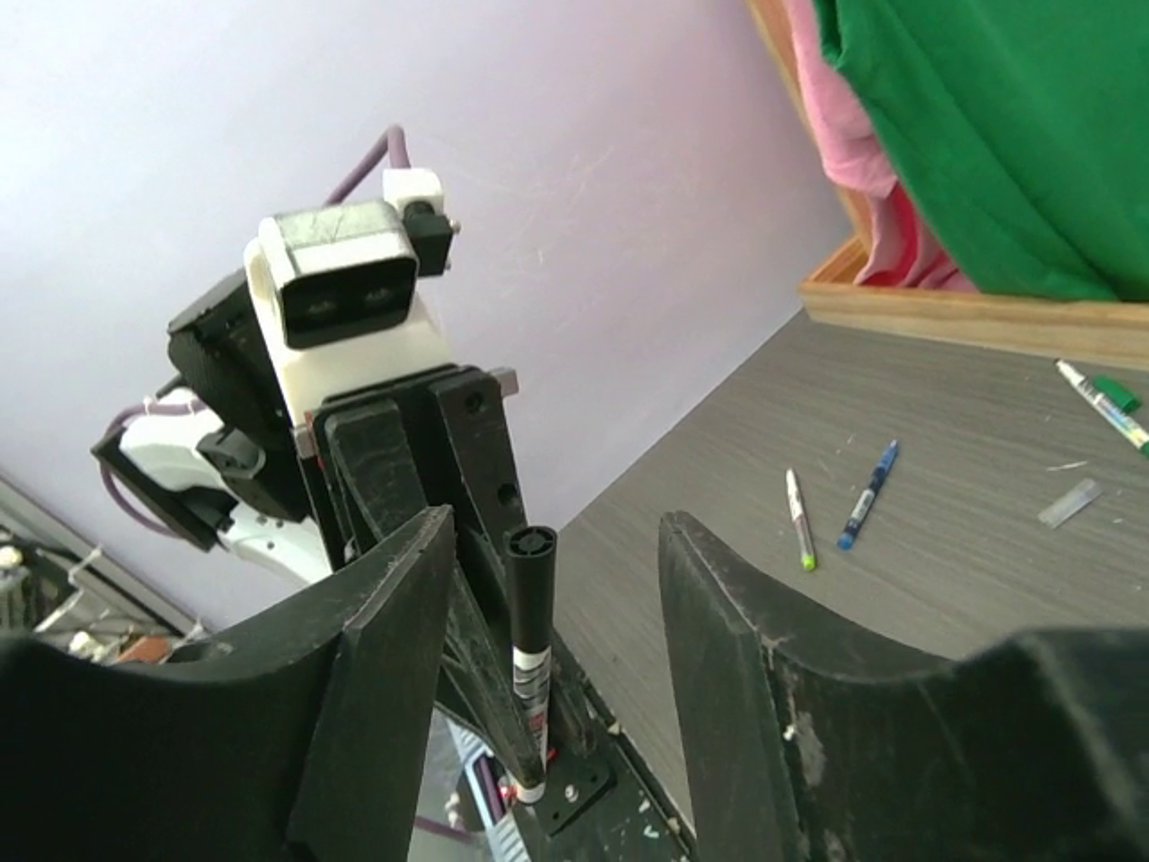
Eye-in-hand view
Q1. As seen in the photo, which lies farther from the camera: the black pen cap or the blue pen? Reply in plain English.
A1. the blue pen

Q2. Width of the black pen cap please. Reply in plain English.
A2. Around 1.1 centimetres across.

